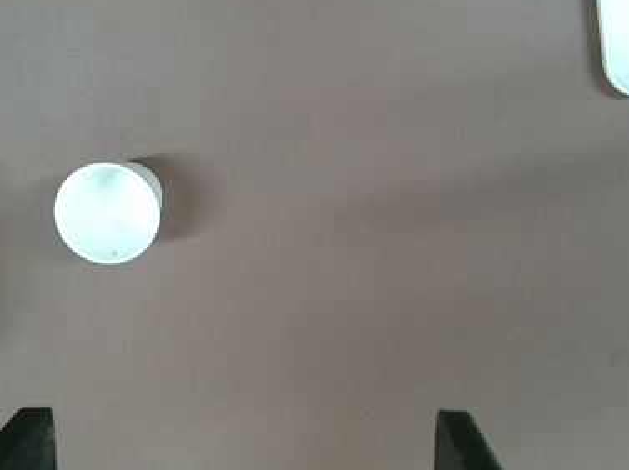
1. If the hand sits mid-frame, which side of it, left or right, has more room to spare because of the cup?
Right.
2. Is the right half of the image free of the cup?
Yes.
